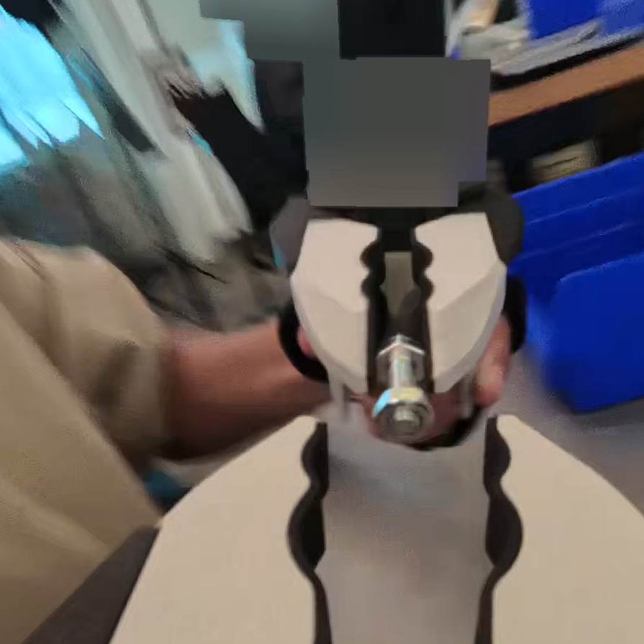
Q1. What's the distance between the surface at (x=203, y=114) and the surface at (x=27, y=154)? Tell me briefly.
A1. Estimated: 2263 mm.

Q2. Camera distance of the surface at (x=619, y=470)? Tell me briefly.
A2. Approximately 305 mm.

Q3. Find the depth of the surface at (x=27, y=154). Tell me briefly.
A3. It's roughly 4285 mm from the lens.

